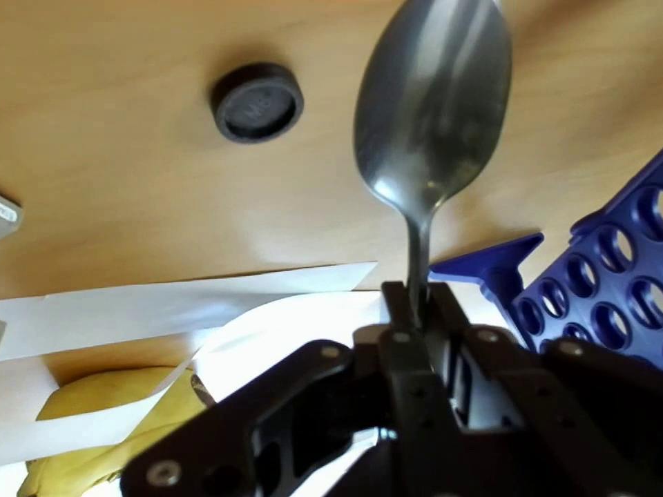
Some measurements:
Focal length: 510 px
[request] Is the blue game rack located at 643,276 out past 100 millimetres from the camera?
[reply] yes
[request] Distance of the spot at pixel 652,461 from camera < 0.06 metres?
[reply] no
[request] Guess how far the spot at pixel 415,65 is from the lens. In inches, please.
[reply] 5.2 inches
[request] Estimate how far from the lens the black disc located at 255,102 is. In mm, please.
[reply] 171 millimetres
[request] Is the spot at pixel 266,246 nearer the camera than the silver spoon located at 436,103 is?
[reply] no
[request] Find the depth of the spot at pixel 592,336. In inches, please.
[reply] 11.2 inches
